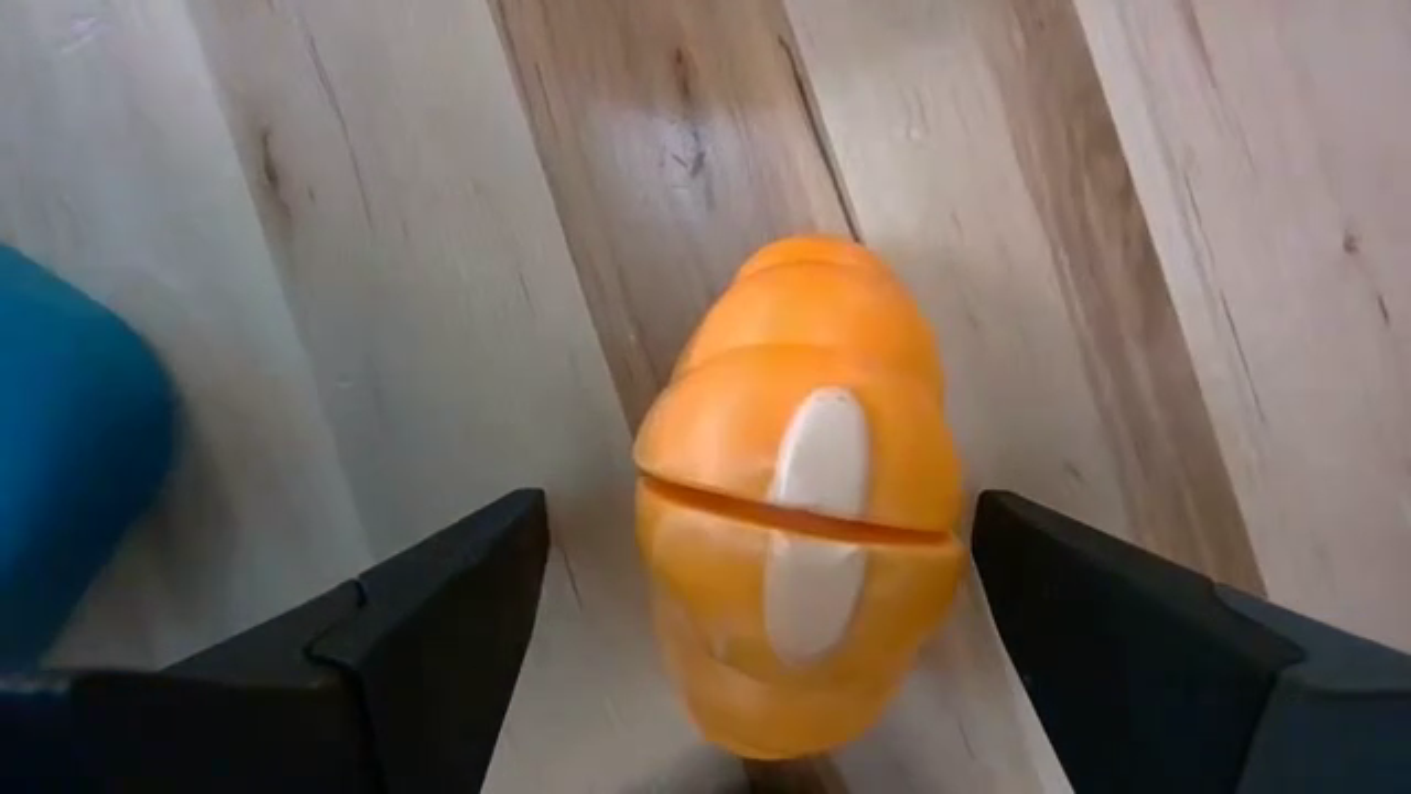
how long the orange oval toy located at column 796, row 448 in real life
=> around 6.4 centimetres
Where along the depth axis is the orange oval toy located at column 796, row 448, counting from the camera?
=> I'd say 7.9 centimetres.
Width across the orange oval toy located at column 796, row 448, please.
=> roughly 3.9 centimetres
